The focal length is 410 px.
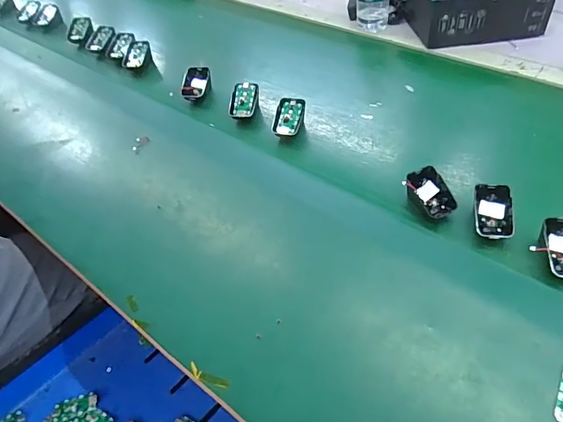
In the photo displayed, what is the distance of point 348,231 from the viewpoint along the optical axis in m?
0.52

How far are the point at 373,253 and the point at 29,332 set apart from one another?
54.5 cm

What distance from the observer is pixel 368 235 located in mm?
516

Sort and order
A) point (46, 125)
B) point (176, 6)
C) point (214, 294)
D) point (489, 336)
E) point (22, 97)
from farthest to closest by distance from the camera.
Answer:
point (176, 6) > point (22, 97) > point (46, 125) > point (214, 294) > point (489, 336)

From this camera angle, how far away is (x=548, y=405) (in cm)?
35.3

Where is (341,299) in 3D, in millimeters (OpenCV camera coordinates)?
(70, 102, 467)

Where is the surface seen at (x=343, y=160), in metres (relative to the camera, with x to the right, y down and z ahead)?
(0.095, -0.076, 0.613)

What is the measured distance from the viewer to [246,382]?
42.2cm

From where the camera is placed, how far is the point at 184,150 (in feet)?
2.23

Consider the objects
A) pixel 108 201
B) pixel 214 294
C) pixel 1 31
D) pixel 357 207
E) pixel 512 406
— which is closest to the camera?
pixel 512 406

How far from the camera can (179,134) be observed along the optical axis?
71.5 centimetres

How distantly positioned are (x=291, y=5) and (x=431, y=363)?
0.88m

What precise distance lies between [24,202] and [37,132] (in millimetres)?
205

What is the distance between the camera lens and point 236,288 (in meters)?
0.49

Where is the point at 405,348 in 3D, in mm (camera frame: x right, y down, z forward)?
(130, 143, 418)

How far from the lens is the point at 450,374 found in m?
0.39

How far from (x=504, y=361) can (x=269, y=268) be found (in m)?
0.27

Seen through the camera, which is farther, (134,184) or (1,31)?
(1,31)

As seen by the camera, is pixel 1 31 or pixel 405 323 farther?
pixel 1 31

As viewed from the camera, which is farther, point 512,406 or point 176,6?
point 176,6

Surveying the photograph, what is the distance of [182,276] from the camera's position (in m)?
0.52

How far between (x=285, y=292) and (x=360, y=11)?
660 mm

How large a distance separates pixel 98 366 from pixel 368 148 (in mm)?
566
